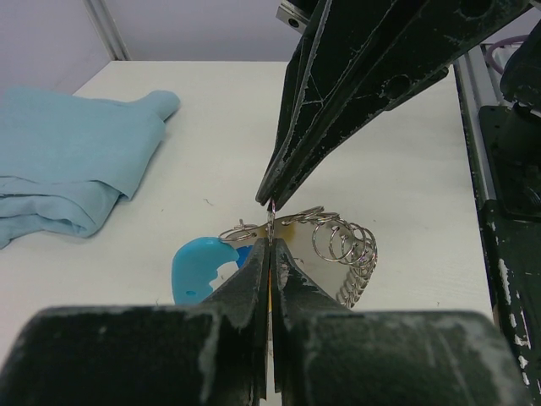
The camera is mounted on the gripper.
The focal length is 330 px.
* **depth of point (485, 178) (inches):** 15.0
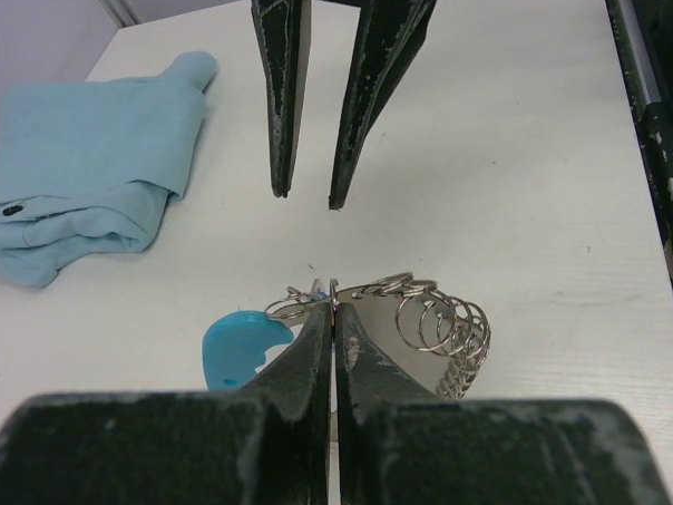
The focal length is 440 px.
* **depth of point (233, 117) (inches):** 19.7
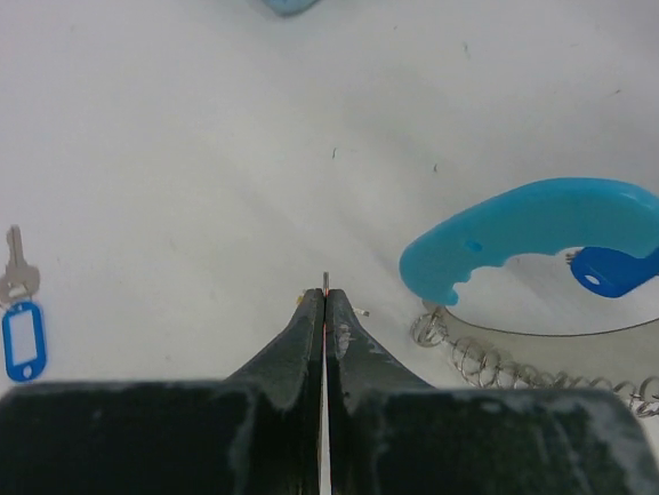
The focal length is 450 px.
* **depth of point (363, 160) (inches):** 11.7
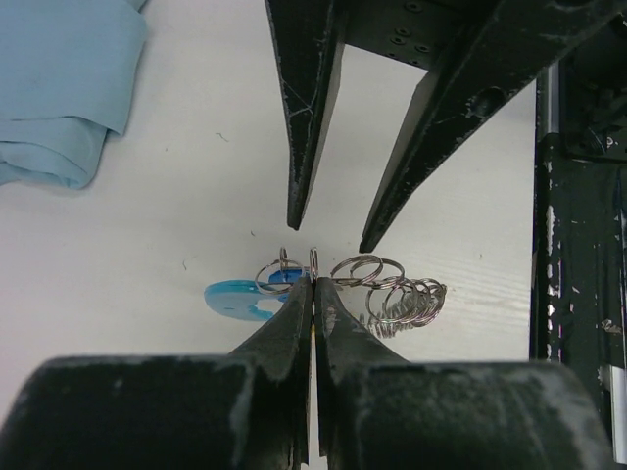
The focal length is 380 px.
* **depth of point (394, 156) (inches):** 5.4
